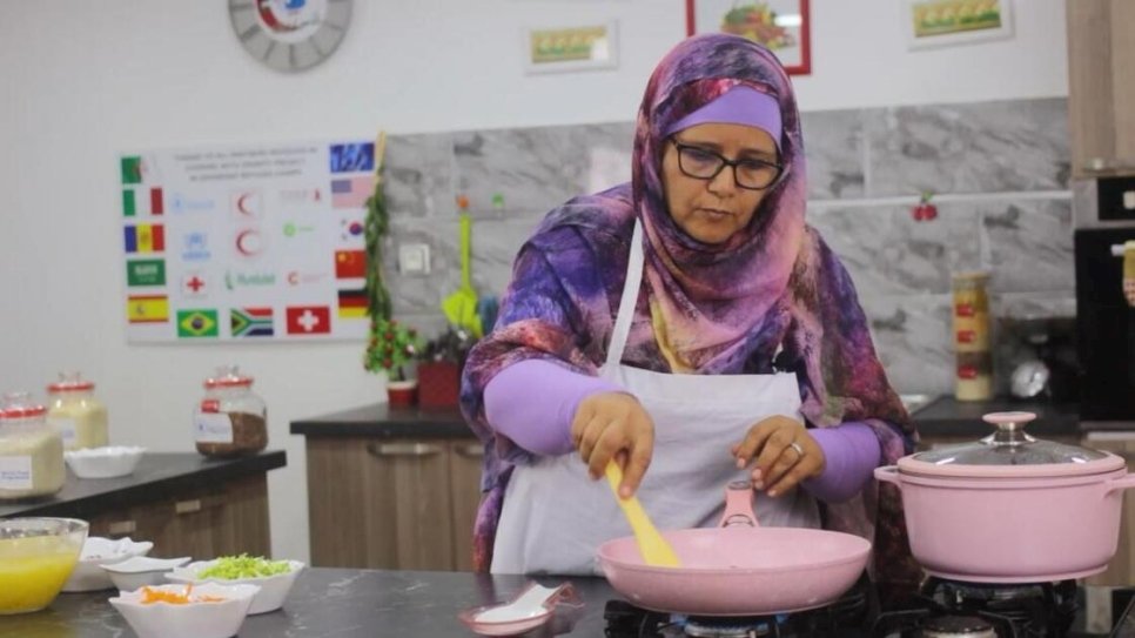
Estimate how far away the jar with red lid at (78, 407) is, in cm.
361.1
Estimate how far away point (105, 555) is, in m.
2.06
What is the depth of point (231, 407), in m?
3.70
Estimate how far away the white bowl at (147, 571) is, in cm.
202.5
